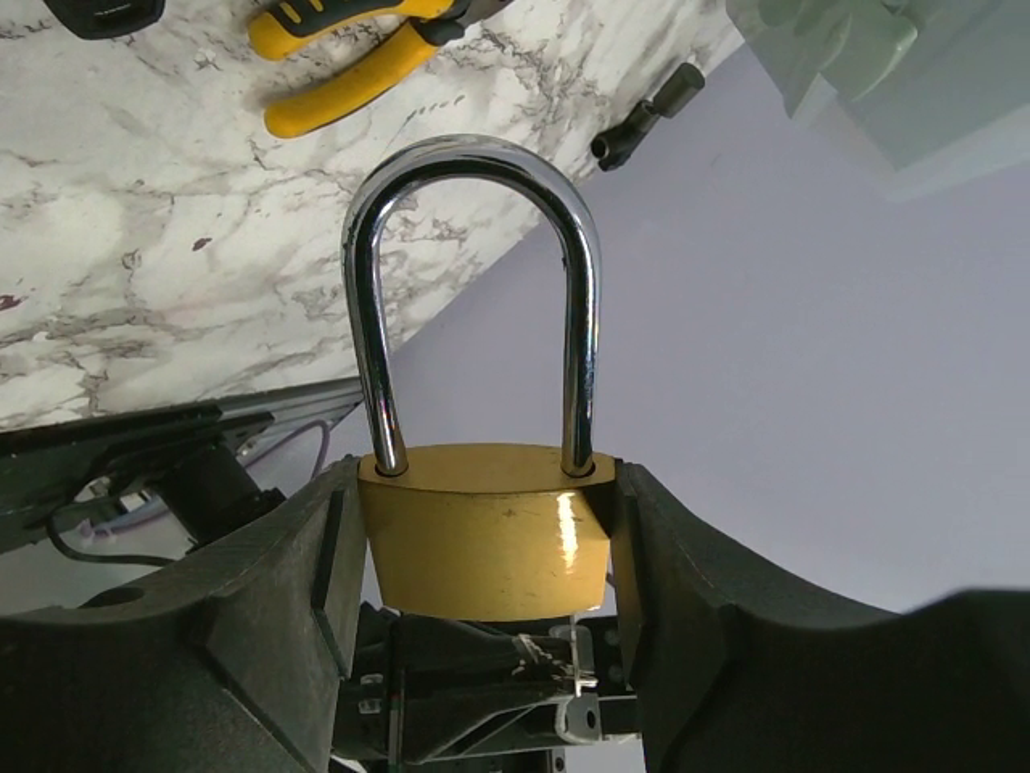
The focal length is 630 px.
The estimated width of the brass padlock is 4.5 centimeters.
In this photo, of the bare marble and the brass padlock, the one closer to the camera is the brass padlock.
